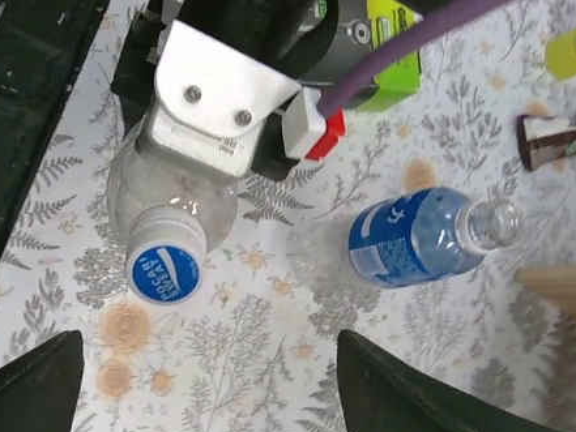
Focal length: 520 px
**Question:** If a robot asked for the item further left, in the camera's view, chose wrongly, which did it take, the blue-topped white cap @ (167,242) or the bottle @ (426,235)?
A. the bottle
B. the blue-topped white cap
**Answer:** A. the bottle

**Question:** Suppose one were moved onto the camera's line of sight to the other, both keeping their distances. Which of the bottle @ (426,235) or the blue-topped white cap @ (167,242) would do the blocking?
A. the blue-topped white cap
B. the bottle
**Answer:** A. the blue-topped white cap

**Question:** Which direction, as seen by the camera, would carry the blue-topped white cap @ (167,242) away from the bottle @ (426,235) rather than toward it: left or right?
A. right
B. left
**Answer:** B. left

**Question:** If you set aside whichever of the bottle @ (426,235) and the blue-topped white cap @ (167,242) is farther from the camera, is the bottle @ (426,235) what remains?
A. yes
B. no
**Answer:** B. no

